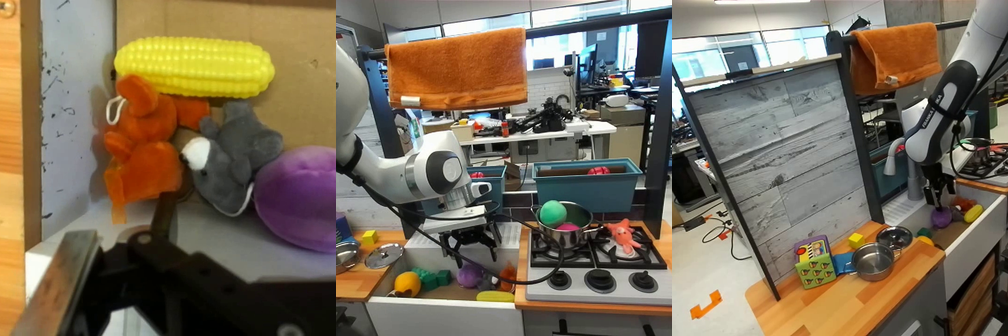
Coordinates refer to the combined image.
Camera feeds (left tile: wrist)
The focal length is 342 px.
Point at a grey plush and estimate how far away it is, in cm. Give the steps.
Position in the image: (221, 163)
Edge pixels: (202, 196), (255, 115)
Span in the image = sqrt((255 - 202)^2 + (196 - 115)^2) = 97 px
Real span: about 6.0 cm
Distance from the camera = focal length * real span / span in the image = 342 * 6.0 / 97 = 21.2 cm
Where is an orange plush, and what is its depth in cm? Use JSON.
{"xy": [148, 158], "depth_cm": 20.2}
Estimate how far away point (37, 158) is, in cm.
15.7
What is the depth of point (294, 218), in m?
0.182
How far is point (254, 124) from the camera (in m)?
0.209
